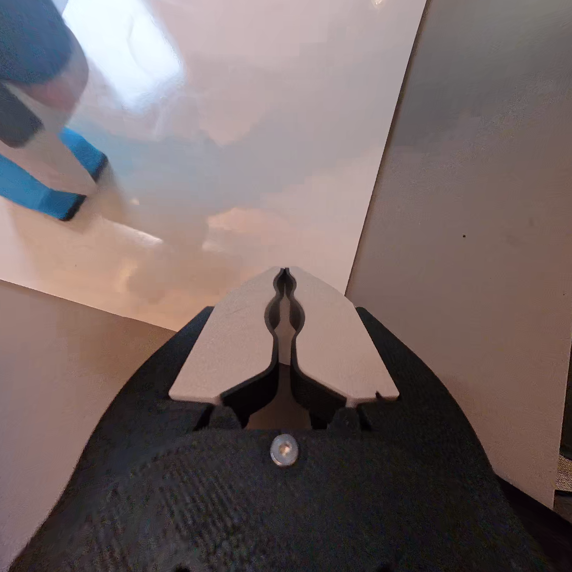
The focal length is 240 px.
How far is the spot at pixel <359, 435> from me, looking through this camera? Approximately 5.3cm.
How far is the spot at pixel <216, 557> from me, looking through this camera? Approximately 3.7cm.
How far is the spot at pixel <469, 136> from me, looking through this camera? Approximately 16.1cm.
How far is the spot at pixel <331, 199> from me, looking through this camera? Approximately 15.5cm.
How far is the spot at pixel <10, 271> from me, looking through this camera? Approximately 14.4cm.
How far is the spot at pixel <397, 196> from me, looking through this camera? Approximately 15.6cm.
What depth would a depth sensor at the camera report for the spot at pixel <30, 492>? Approximately 13.3cm.
